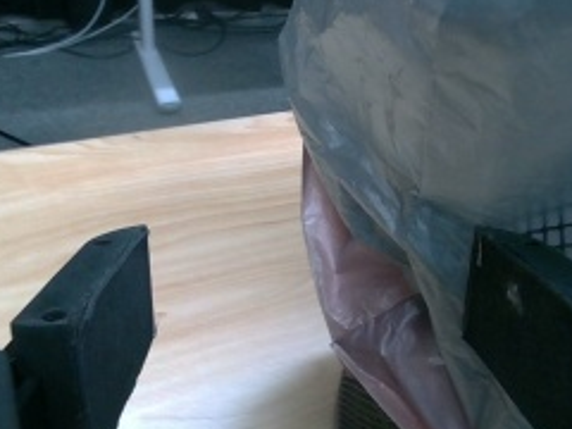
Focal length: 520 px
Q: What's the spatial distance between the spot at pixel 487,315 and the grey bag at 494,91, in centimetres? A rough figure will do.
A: That's roughly 4 cm.
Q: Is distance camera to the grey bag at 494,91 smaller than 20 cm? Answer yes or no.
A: yes
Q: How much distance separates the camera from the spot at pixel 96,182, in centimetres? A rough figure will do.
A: Maybe 36 cm.
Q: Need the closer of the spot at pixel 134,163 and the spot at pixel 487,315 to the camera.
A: The spot at pixel 487,315 is nearer.
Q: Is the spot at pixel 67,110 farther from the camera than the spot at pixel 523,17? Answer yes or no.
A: yes
